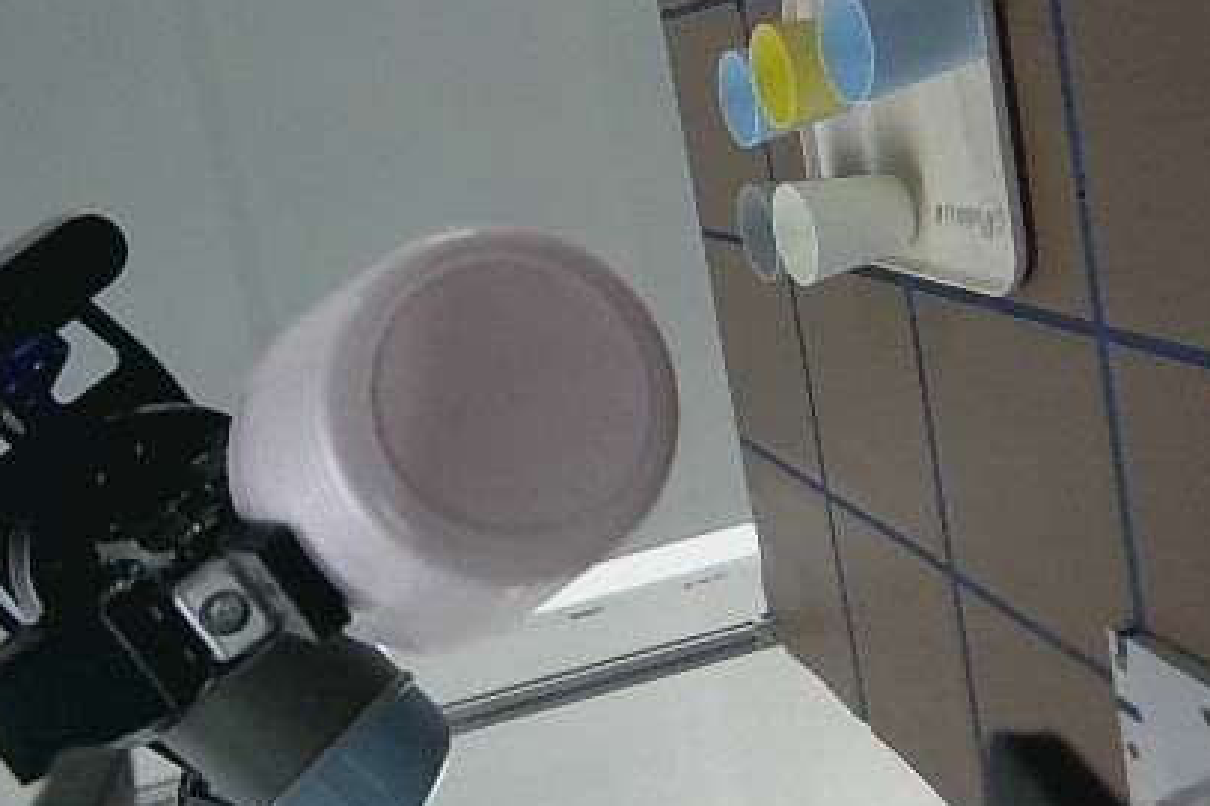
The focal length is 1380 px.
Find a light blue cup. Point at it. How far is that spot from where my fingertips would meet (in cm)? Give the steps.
Where the fingertips would meet: at (550, 771), depth ≈ 16.0 cm
Light blue cup: at (896, 34), depth ≈ 83.3 cm
Forward = object depth − fingertip depth = 83.3 − 16.0 = 67.3 cm
Right of the fingertips ≈ 25.8 cm
Down from the fingertips ≈ -20.2 cm
Distance = √(forward² + right² + down²) = √(67.3² + 25.8² + (-20.2)²) = 74.9 cm
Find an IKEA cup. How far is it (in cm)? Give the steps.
Pixel: (836, 227)
Edges: (777, 237), (915, 214)
Size in the image = √((915 − 777)² + (237 − 214)²) = 140 px
True size ≈ 9.9 cm
Depth = focal length × true size / size in the image = 1380 × 9.9 / 140 = 97.6 cm
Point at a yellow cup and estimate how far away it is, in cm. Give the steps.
Pixel: (789, 72)
Edges: (774, 26), (809, 120)
Size in the image = √((809 − 774)² + (120 − 26)²) = 100 px
True size ≈ 7.1 cm
Depth = focal length × true size / size in the image = 1380 × 7.1 / 100 = 98.0 cm
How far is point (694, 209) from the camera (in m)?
1.53
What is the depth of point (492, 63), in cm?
193.9
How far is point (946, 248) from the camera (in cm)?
96.7
